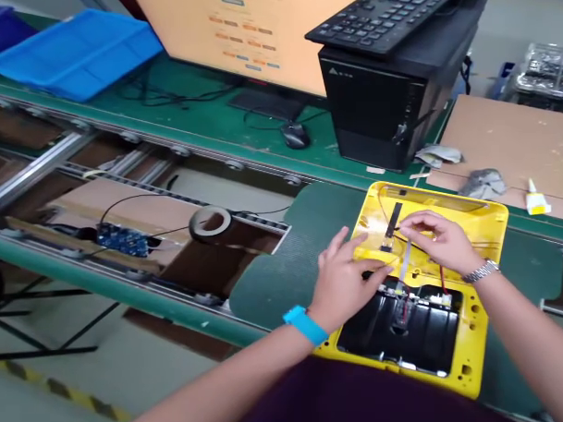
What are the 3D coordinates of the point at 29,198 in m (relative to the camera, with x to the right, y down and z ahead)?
(-0.910, -0.081, 1.433)

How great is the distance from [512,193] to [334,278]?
0.487m

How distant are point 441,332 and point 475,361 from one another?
60 mm

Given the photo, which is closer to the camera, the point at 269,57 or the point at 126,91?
the point at 269,57

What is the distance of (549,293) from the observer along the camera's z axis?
18.48 inches

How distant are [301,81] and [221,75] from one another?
34.9cm

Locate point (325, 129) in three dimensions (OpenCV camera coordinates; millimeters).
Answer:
(111, -282, 740)

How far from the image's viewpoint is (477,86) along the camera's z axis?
145.3 centimetres

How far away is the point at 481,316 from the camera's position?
386 mm

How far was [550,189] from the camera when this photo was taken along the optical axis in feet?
1.705

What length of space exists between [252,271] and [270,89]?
2.135ft

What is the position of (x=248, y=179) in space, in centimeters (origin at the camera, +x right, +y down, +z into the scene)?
(-17.8, -24.4, 178.4)

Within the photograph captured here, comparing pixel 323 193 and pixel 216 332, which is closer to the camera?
pixel 216 332

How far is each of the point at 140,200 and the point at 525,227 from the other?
1.259m

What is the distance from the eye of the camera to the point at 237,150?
0.783 meters

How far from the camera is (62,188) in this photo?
149.8 cm

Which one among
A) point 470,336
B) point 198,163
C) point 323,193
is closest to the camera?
point 470,336

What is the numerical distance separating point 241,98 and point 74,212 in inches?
32.47

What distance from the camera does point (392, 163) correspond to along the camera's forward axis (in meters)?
0.578

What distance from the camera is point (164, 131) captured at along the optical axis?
0.866 meters

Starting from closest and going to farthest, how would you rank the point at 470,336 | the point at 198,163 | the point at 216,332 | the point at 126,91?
1. the point at 470,336
2. the point at 216,332
3. the point at 126,91
4. the point at 198,163

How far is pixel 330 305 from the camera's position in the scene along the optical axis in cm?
39.1
